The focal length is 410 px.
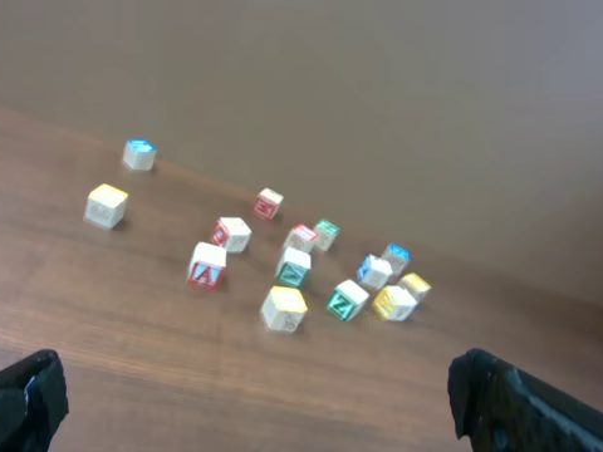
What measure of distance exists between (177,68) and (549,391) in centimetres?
54.9

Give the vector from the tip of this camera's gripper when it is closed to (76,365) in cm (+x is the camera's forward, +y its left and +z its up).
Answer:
(16.8, 14.4, -6.1)

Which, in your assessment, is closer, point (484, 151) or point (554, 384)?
point (554, 384)

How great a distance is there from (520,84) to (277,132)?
0.356 metres

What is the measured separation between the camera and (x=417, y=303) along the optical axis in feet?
1.831

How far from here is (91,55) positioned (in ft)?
1.640

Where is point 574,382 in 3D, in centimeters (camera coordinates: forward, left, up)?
(56.5, -35.8, -20.6)

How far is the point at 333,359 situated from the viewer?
1.265 feet

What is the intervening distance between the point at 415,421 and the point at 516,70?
49.9 cm

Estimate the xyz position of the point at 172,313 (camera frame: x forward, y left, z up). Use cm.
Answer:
(34.2, 11.1, -7.5)

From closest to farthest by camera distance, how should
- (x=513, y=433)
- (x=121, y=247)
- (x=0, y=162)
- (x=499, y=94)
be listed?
(x=513, y=433) < (x=121, y=247) < (x=0, y=162) < (x=499, y=94)

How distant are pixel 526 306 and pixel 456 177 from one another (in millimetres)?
256

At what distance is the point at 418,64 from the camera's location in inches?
22.58

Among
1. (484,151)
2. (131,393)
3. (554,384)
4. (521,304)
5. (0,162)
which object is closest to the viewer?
(131,393)

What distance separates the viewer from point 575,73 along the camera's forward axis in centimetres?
61.6

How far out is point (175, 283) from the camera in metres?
0.376

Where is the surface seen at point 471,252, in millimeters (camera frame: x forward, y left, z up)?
(762, -304, -49)

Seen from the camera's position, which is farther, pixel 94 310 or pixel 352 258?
pixel 352 258

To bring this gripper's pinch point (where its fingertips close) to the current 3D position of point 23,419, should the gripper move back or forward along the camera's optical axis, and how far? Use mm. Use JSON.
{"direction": "back", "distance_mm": 20}

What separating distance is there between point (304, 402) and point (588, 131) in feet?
2.060

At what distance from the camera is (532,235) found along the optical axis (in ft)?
2.497

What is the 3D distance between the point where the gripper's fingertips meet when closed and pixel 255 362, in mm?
259

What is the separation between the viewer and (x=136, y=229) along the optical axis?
1.373 ft

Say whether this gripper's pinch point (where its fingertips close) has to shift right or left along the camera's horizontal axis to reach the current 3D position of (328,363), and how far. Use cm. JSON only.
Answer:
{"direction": "right", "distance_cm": 3.4}

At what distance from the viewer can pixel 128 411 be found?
253mm

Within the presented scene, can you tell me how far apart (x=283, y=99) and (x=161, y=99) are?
16.8 cm

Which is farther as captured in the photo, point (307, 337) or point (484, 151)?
point (484, 151)
